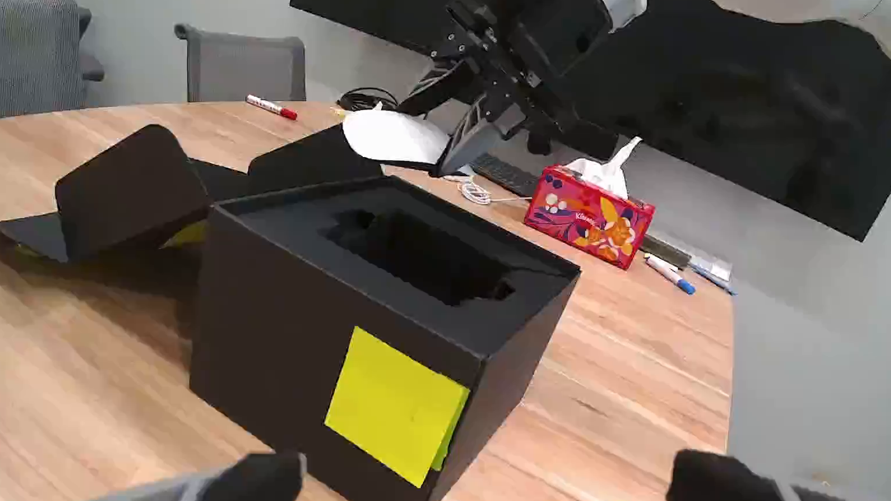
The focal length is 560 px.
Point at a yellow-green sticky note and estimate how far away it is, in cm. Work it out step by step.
Location: (395, 414)
Edges: (338, 379), (449, 441)
Span in the image = sqrt((449 - 338)^2 + (441 - 379)^2) = 127 px
Real span: about 8.3 cm
Distance = focal length * real span / span in the image = 560 * 8.3 / 127 = 36.6 cm
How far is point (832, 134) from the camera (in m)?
1.19
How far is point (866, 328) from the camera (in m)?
1.41
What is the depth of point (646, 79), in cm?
130.7
